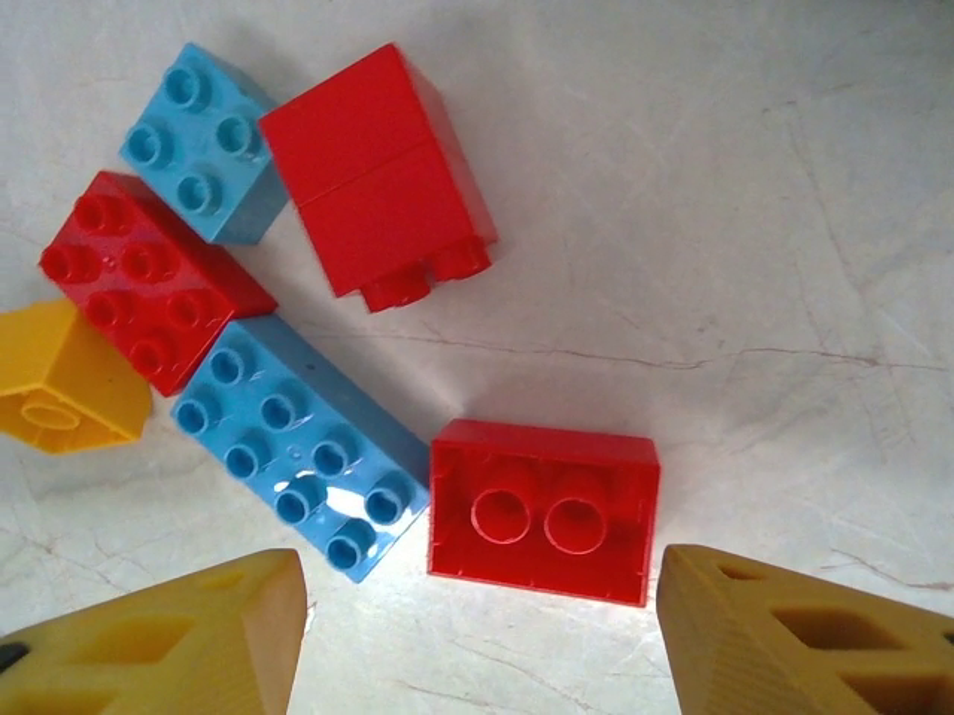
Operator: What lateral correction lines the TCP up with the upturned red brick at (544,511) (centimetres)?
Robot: It's 1.4 centimetres right.
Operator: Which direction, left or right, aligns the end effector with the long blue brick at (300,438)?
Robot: The long blue brick at (300,438)? left.
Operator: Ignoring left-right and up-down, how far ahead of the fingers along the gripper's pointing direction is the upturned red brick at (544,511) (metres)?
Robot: About 0.031 metres, forward only.
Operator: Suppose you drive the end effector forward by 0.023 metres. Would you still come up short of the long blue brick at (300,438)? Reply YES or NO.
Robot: YES
